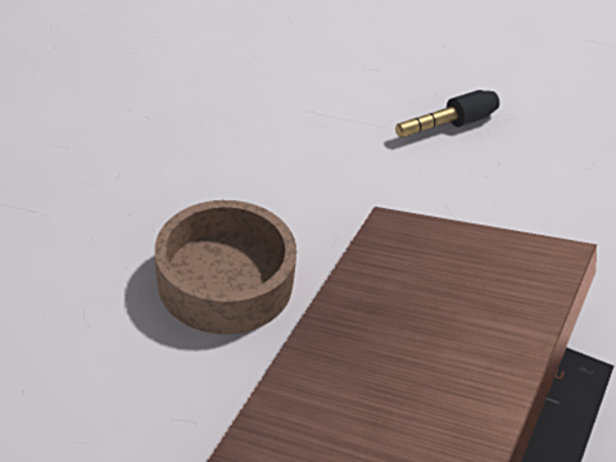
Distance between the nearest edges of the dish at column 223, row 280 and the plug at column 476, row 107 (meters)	0.085 metres
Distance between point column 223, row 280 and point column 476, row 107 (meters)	0.148 metres
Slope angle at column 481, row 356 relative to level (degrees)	13°
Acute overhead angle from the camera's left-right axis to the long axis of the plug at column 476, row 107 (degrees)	30°
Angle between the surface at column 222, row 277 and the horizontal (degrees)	0°
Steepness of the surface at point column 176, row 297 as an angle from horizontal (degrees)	89°
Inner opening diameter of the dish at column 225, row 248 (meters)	0.043 metres
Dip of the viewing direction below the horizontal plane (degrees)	44°
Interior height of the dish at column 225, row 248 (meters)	0.014 metres
